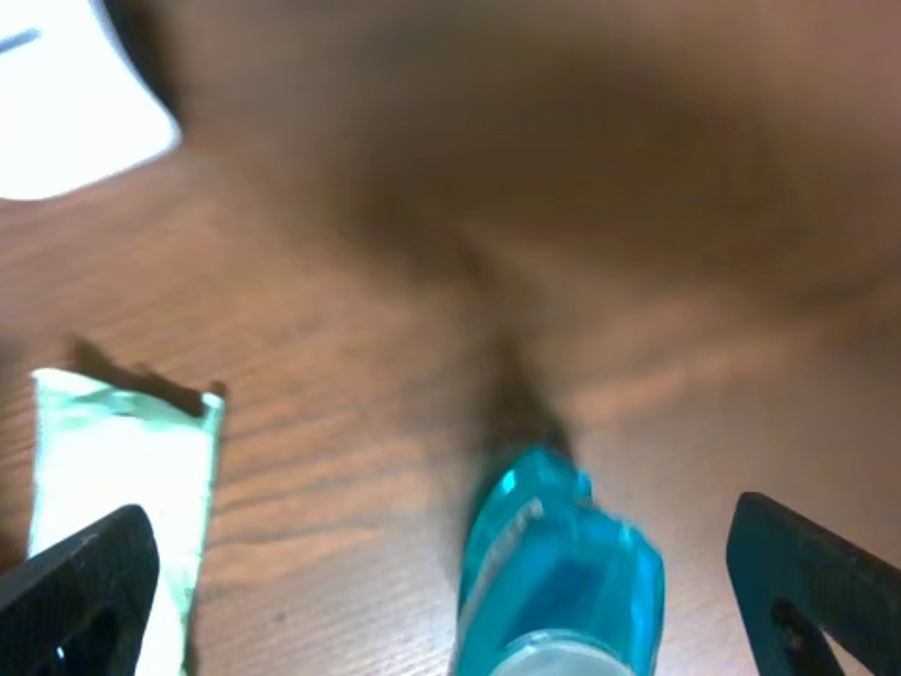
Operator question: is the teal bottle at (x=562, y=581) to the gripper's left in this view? no
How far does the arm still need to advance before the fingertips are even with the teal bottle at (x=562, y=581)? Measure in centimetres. about 2.0 centimetres
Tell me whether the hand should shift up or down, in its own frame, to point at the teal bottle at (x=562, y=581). down
